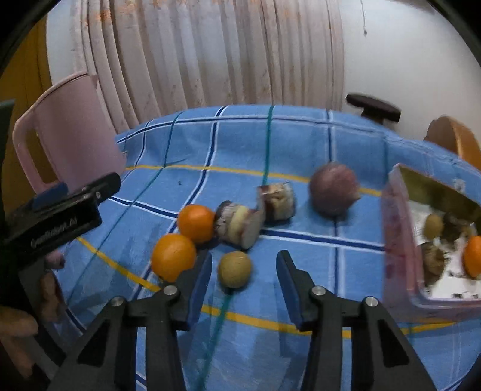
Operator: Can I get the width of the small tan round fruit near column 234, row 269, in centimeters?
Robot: Measured across, the small tan round fruit near column 234, row 269 comes to 2.4 centimeters.
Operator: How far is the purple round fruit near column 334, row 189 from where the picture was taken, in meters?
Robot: From the lens, the purple round fruit near column 334, row 189 is about 0.144 meters away.
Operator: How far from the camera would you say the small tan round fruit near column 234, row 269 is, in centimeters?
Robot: The camera is separated from the small tan round fruit near column 234, row 269 by 12.2 centimeters.
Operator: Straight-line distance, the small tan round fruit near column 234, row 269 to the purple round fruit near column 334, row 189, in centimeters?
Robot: The distance separating the small tan round fruit near column 234, row 269 and the purple round fruit near column 334, row 189 is roughly 10.4 centimeters.
